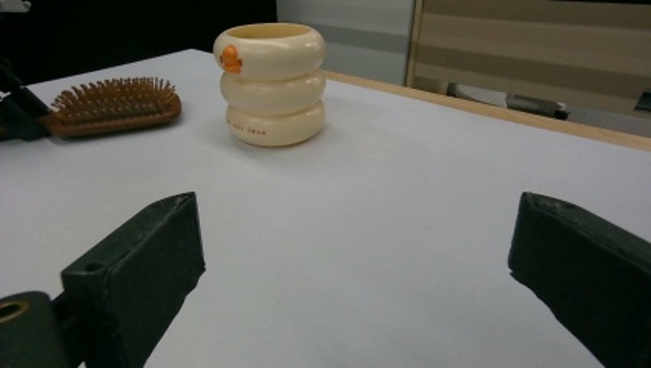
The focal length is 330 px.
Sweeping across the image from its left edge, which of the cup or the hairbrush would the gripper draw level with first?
the hairbrush
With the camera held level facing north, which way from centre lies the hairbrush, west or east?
west
